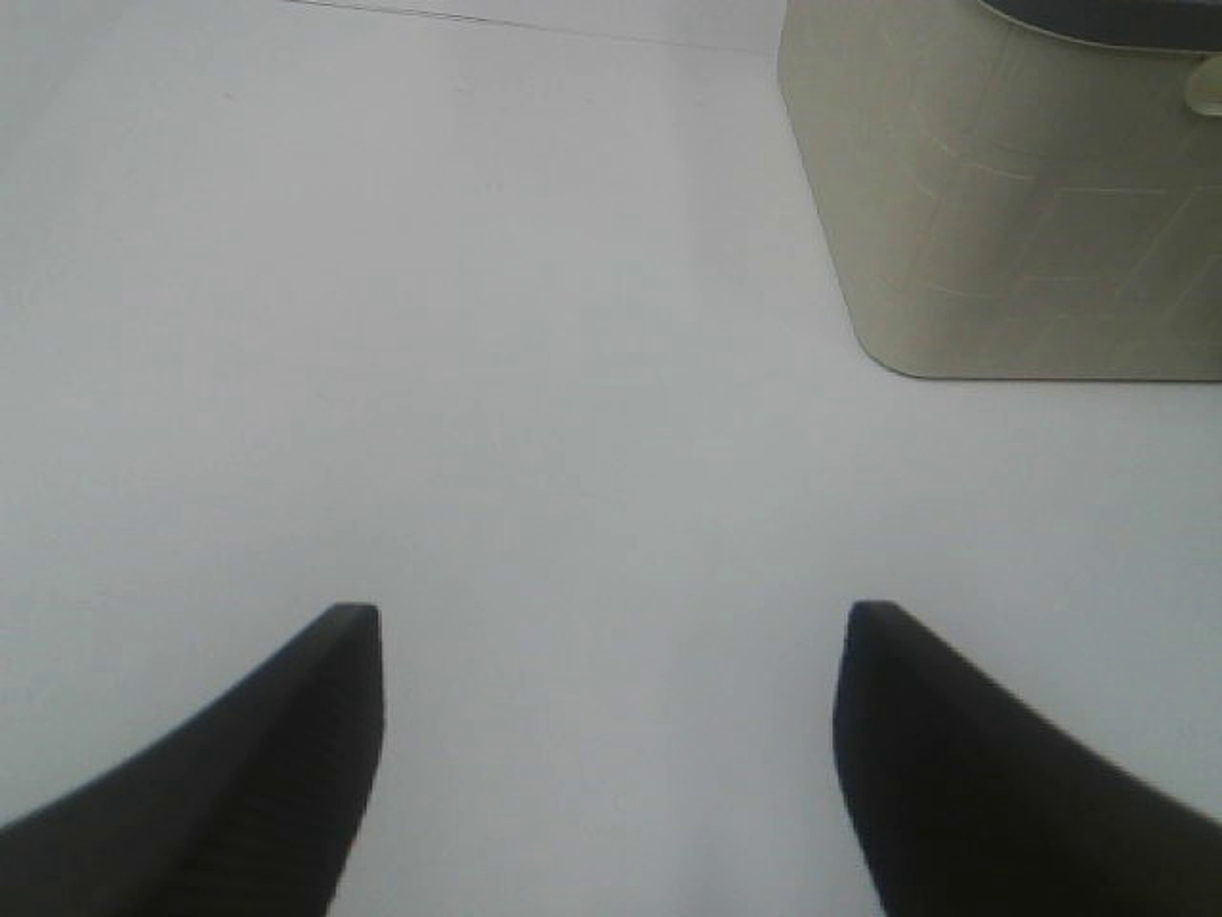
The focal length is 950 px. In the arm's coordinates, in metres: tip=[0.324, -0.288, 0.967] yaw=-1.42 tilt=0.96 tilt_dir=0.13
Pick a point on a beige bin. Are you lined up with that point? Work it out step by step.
Beige bin: pixel (1016, 167)
Spot straight below the gripper: below the image
Offset right in the image: about 0.162 m
Offset up in the image: about 0.241 m
Image right, in the arm's axes = (cos(yaw), sin(yaw)) = (cos(-1.42), sin(-1.42)) = (0.150, -0.989)
Image up, in the arm's axes = (-sin(yaw), cos(yaw)) = (0.989, 0.150)
Move = offset right * image right + offset up * image up = 0.162 * (0.150, -0.989) + 0.241 * (0.989, 0.150) = (0.263, -0.124) m
New position = tip + move = (0.324, -0.288) + (0.263, -0.124) = (0.587, -0.412) m
Length of the move = sqrt(0.263^2 + (-0.124)^2) = 0.291 m
Lined up (within 0.02 m)? 0.291 >= 0.02, so no
